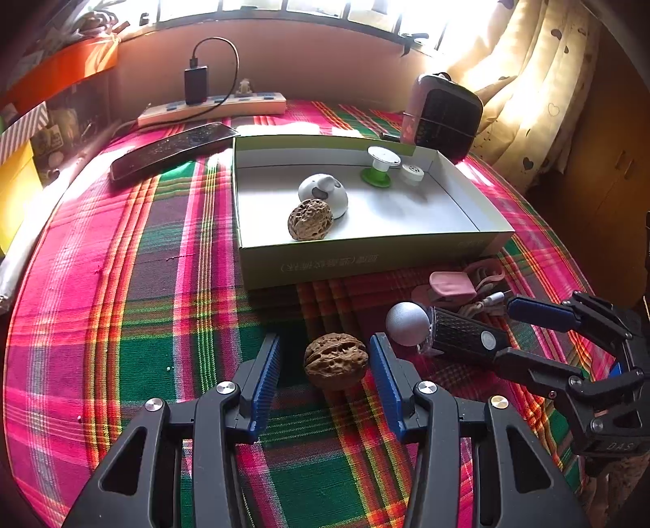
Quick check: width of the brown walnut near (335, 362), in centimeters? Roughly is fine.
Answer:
Somewhere near 3 cm.
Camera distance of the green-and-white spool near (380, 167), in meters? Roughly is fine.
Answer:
Roughly 0.22 m from the viewpoint.
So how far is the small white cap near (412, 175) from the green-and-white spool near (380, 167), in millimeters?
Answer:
Approximately 42 mm.
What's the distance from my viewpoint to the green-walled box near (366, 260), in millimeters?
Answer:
Around 150 mm.
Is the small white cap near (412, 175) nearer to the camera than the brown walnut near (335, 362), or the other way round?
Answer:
The brown walnut, by the look of it.
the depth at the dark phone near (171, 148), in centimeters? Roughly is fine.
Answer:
It's 21 cm away.
